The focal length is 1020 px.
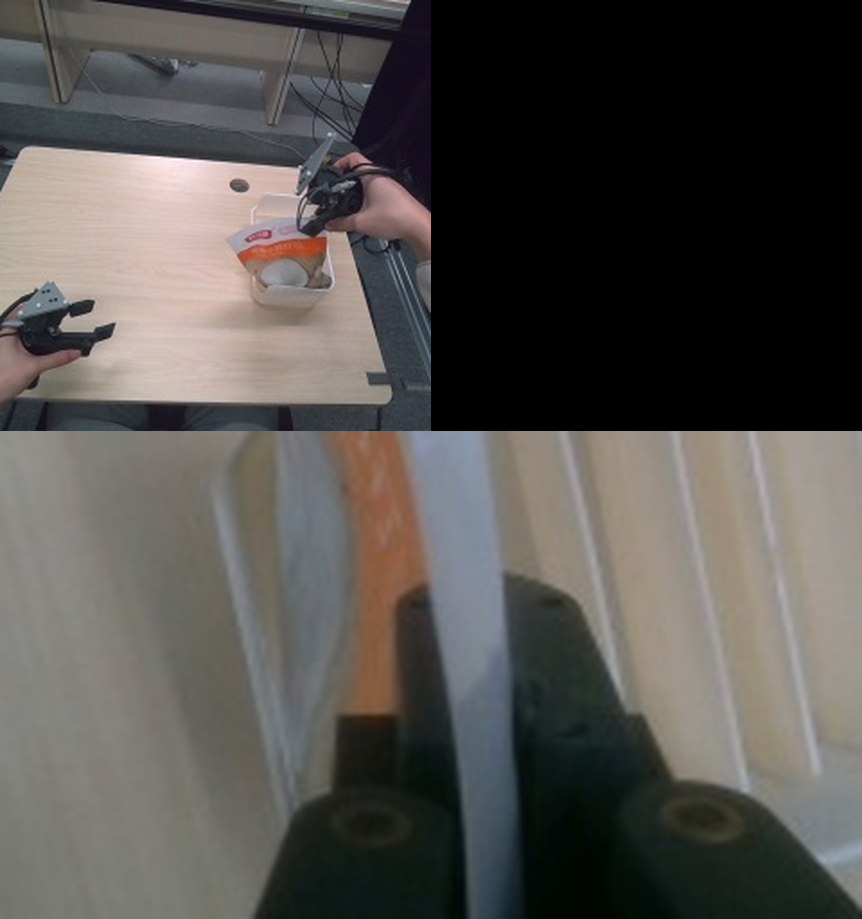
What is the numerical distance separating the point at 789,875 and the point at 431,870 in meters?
0.023

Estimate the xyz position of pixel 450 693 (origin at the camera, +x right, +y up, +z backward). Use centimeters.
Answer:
(0.1, -0.1, -8.5)

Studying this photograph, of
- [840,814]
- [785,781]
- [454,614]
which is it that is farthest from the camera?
[785,781]

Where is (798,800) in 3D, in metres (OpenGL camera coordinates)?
(0.098, -0.033, -0.277)

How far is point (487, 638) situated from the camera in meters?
0.085

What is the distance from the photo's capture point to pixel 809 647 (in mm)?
304

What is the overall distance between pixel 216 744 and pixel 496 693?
242 mm

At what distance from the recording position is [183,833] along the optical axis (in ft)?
1.040

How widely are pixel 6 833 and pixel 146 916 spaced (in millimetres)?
50

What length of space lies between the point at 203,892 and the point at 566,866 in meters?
0.259

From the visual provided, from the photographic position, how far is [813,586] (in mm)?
295

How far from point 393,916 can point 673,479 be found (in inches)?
8.93

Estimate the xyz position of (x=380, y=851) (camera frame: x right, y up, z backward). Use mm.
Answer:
(-4, -12, -72)

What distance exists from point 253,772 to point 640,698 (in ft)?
0.395

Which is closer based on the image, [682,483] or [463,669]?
[463,669]

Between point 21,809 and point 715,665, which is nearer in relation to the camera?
point 715,665

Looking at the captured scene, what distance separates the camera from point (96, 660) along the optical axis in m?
0.305

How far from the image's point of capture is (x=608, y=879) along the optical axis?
7.3 cm

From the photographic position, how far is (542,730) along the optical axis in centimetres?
8.2

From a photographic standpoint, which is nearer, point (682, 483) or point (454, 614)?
point (454, 614)

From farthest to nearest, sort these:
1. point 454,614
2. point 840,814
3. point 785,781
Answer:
point 785,781 > point 840,814 > point 454,614

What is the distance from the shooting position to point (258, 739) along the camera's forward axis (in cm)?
31.6

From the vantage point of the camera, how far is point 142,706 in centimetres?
30.9
